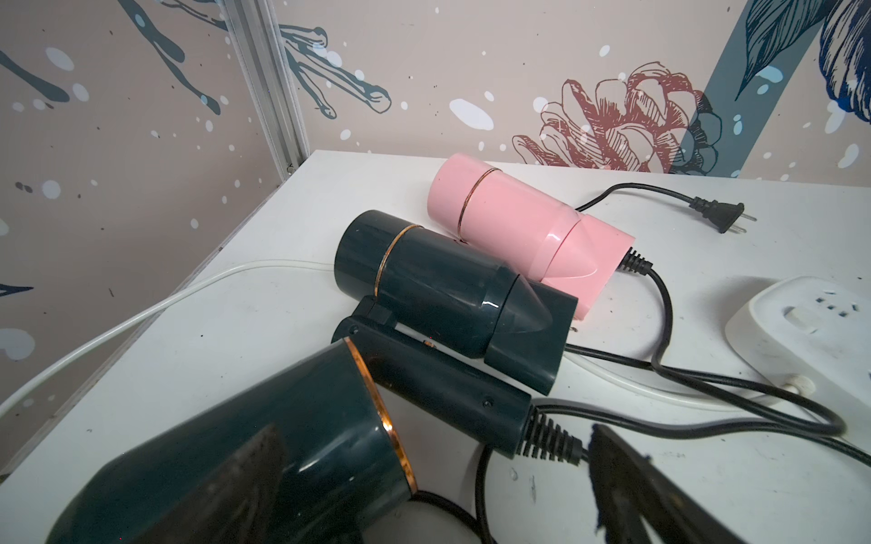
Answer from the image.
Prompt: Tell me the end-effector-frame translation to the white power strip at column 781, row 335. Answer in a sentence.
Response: The hand-frame displacement from the fingertips to the white power strip at column 781, row 335 is 22 cm right, 4 cm down and 9 cm forward.

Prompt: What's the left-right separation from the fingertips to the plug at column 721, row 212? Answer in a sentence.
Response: Relative to the jaws, the side-to-side position of the plug at column 721, row 212 is 29 cm right.

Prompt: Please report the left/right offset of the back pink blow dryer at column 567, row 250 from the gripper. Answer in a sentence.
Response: Relative to the jaws, the side-to-side position of the back pink blow dryer at column 567, row 250 is 10 cm right.

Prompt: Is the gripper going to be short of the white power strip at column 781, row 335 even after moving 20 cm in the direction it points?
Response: No

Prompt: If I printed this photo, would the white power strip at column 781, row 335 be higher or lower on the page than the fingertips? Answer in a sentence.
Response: In the photo, the white power strip at column 781, row 335 appears higher than the fingertips.

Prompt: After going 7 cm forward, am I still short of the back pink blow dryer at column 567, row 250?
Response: Yes

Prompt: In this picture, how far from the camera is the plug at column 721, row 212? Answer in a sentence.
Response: The plug at column 721, row 212 is at a depth of 30 cm.

